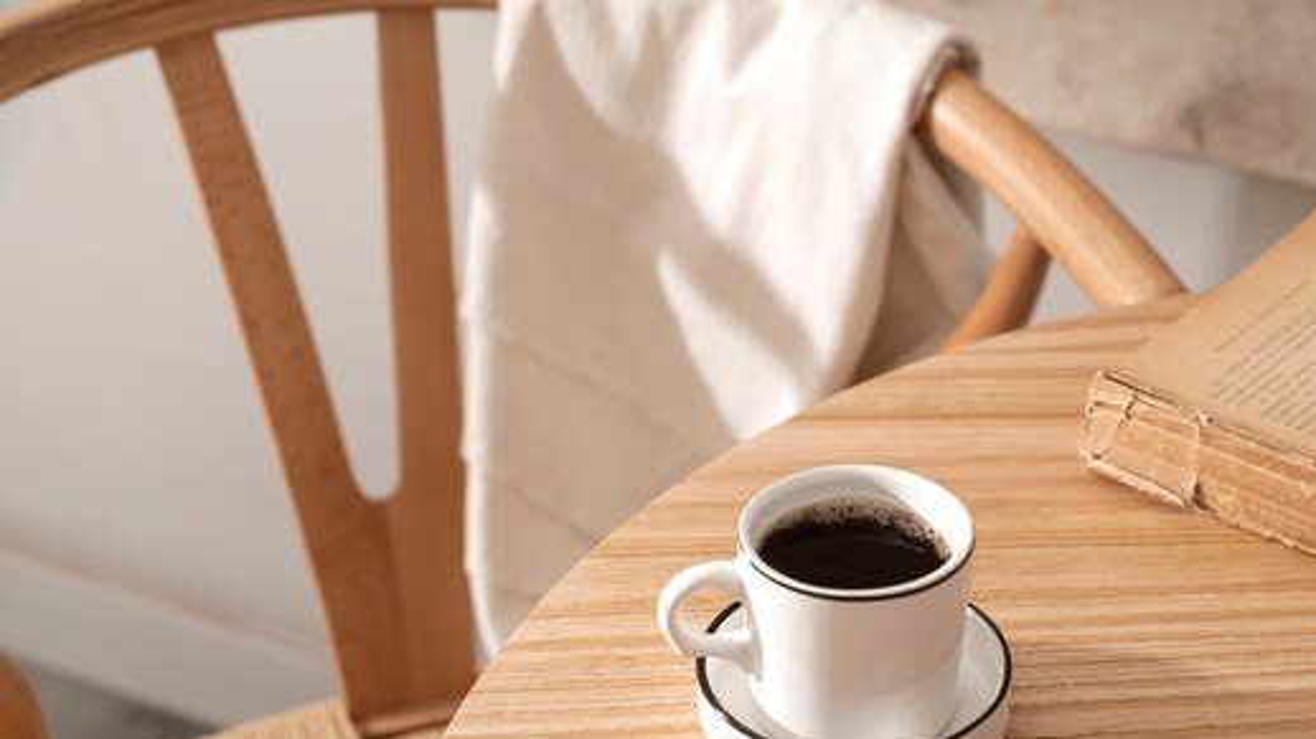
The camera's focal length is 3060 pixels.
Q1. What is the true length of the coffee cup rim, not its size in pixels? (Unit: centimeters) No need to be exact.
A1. About 8 centimetres.

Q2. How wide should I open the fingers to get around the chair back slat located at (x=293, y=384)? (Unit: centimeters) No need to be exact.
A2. About 3 centimetres.

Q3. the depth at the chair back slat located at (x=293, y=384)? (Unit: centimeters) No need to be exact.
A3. About 157 centimetres.

